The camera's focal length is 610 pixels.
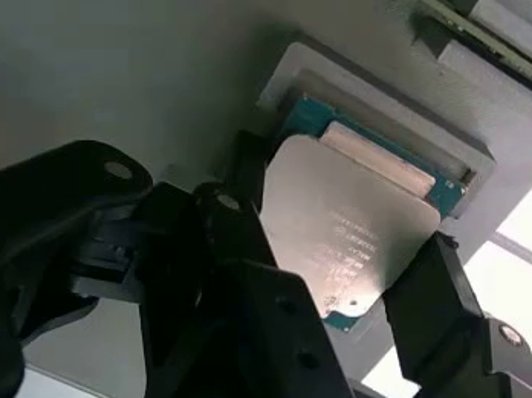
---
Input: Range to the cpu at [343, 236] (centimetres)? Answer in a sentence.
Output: The cpu at [343, 236] sits 14.2 cm from the camera.
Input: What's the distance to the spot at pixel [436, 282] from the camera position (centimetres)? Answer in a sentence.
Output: Looking through the camera, the spot at pixel [436, 282] is about 13.4 cm away.
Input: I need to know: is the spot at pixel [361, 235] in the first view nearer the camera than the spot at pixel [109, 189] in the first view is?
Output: No
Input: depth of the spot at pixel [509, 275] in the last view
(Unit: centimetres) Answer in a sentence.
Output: The range from the camera to the spot at pixel [509, 275] in the last view is 17.7 cm.
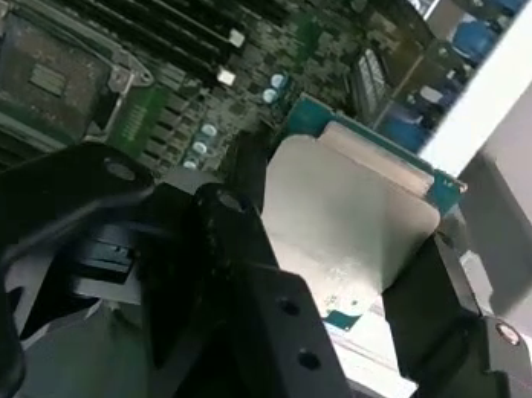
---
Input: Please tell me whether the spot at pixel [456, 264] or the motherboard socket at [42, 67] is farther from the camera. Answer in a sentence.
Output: Of the spot at pixel [456, 264] and the motherboard socket at [42, 67], the more remote from the camera is the motherboard socket at [42, 67].
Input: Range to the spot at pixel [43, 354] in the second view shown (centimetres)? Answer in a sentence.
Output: The spot at pixel [43, 354] in the second view shown has a depth from the camera of 31.4 cm.
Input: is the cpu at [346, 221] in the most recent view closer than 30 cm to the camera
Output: Yes
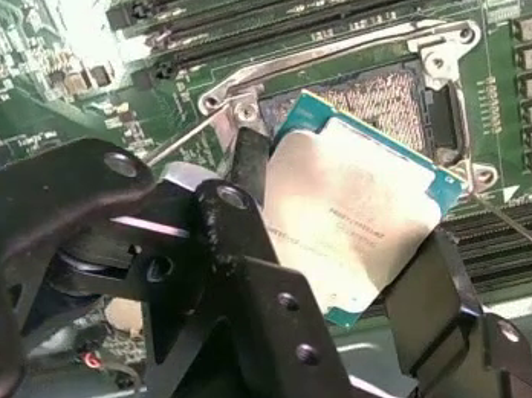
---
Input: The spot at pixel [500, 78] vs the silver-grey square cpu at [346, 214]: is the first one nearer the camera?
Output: No
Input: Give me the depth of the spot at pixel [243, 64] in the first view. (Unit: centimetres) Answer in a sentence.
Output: The depth of the spot at pixel [243, 64] in the first view is 14.9 cm.
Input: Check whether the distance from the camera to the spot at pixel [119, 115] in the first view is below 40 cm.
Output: Yes
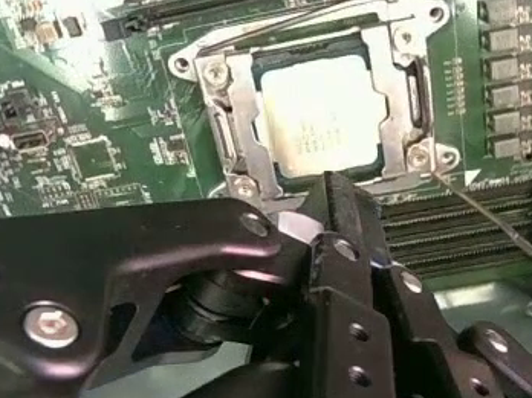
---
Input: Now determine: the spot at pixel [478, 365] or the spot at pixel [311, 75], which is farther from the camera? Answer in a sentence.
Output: Of the spot at pixel [478, 365] and the spot at pixel [311, 75], the one with the larger depth is the spot at pixel [311, 75].
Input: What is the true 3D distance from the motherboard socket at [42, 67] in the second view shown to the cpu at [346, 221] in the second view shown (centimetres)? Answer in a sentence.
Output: The estimated distance from the cpu at [346, 221] in the second view shown to the motherboard socket at [42, 67] in the second view shown is 26.4 cm.
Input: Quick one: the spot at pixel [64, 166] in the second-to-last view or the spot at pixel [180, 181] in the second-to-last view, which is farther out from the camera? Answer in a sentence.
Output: Between the spot at pixel [180, 181] in the second-to-last view and the spot at pixel [64, 166] in the second-to-last view, the object deeper in the scene is the spot at pixel [180, 181] in the second-to-last view.
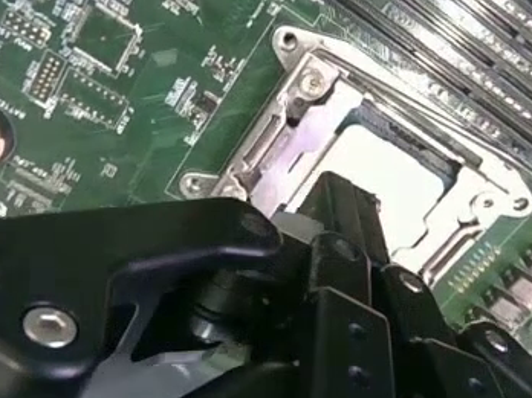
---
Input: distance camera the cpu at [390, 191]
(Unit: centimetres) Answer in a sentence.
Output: The camera is separated from the cpu at [390, 191] by 19.5 cm.
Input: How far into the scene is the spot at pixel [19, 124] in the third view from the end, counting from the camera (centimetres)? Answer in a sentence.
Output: The spot at pixel [19, 124] in the third view from the end has a depth from the camera of 23.6 cm.
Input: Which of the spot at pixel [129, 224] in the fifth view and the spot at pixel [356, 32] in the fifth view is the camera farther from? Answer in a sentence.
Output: Between the spot at pixel [129, 224] in the fifth view and the spot at pixel [356, 32] in the fifth view, the greater distance from the camera belongs to the spot at pixel [356, 32] in the fifth view.
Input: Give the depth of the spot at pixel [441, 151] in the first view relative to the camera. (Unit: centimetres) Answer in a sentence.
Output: The distance between the camera and the spot at pixel [441, 151] in the first view comes out to 14.2 cm.
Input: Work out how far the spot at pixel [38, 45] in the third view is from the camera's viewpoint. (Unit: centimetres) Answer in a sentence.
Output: The spot at pixel [38, 45] in the third view is at a depth of 22.2 cm.
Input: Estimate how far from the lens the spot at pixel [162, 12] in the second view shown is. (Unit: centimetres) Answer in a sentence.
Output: The distance between the lens and the spot at pixel [162, 12] in the second view shown is 33.0 cm.
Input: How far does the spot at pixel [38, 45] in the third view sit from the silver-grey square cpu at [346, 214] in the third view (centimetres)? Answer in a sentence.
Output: The silver-grey square cpu at [346, 214] in the third view and the spot at pixel [38, 45] in the third view sit about 14.1 cm from each other.
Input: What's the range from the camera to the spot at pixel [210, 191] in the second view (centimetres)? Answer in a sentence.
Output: The spot at pixel [210, 191] in the second view has a depth from the camera of 11.2 cm.
